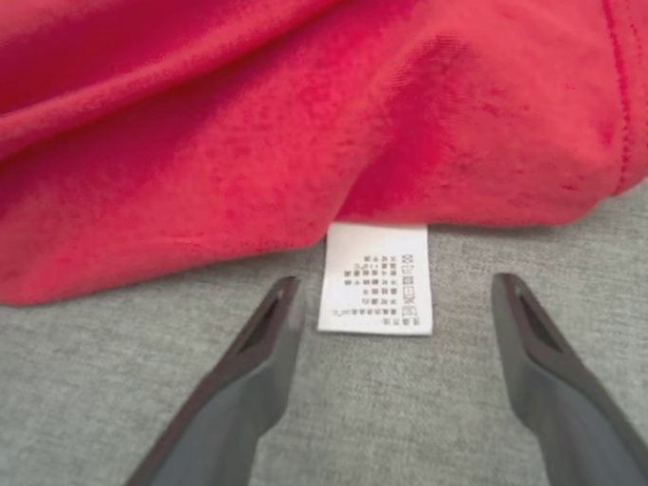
Prompt: Compared to 1 cm, is the white care label wider?
Response: Yes.

